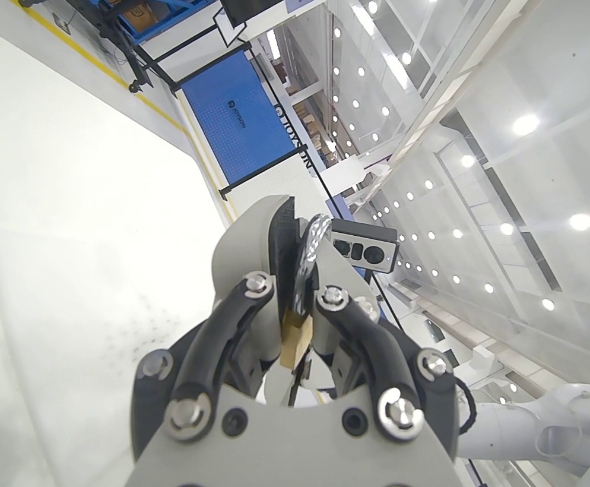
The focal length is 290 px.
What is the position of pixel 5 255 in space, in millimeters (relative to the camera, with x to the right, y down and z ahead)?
(-230, 10, 216)

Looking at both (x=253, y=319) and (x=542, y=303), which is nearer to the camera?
(x=253, y=319)

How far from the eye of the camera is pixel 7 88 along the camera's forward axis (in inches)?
10.70

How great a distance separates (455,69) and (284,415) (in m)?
5.17

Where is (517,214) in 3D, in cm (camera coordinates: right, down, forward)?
(386.5, -48.7, 467.1)

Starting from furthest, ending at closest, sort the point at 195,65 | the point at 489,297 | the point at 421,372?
the point at 489,297 > the point at 195,65 > the point at 421,372

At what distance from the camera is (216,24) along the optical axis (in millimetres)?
2468

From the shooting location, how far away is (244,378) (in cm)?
8.8

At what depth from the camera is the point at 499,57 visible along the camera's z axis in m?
3.73

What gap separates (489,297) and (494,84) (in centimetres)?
435.9

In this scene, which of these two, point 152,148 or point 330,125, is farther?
point 330,125

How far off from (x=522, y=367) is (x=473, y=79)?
5443 millimetres

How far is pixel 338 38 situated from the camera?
18.293 ft

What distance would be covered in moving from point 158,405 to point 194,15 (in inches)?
139.16

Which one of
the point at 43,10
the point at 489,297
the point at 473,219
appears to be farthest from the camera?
the point at 489,297

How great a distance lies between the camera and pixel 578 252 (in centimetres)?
392.9

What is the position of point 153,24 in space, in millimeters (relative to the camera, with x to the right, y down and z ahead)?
(-1341, -2058, 2469)

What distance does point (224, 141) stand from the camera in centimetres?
327.5

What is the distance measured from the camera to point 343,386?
91mm

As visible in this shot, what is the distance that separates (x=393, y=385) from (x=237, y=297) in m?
0.05

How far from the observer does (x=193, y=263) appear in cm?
51.1

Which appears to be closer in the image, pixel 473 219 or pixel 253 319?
pixel 253 319

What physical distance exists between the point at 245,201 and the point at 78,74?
6.294ft
